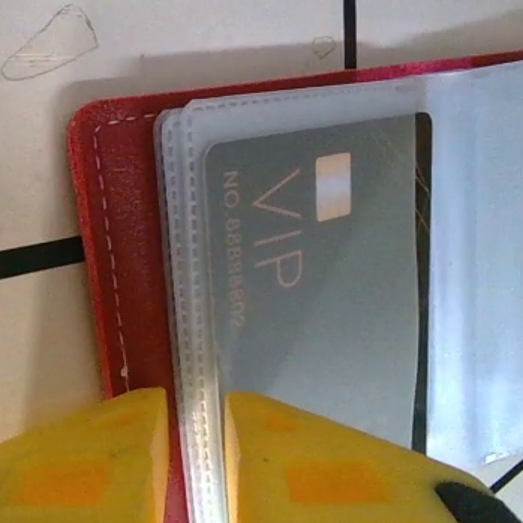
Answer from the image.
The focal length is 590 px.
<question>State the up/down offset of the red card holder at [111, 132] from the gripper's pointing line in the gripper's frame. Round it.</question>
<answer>Up: 2 in.</answer>
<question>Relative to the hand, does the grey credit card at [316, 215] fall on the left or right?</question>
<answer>Right.</answer>
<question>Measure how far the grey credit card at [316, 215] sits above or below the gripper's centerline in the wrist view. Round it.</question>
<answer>Up: 1 in.</answer>
